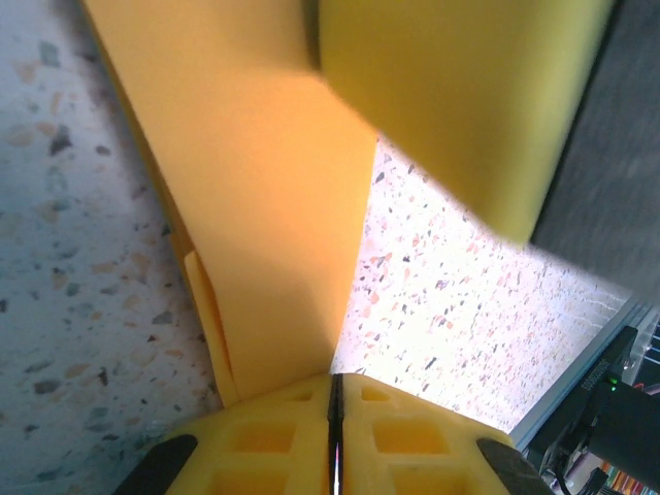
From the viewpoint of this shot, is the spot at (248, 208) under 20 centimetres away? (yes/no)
yes
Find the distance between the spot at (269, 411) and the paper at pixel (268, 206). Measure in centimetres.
~3.6 centimetres
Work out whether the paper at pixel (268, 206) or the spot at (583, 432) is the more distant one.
the spot at (583, 432)
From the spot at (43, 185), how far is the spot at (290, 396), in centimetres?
~5.4 centimetres
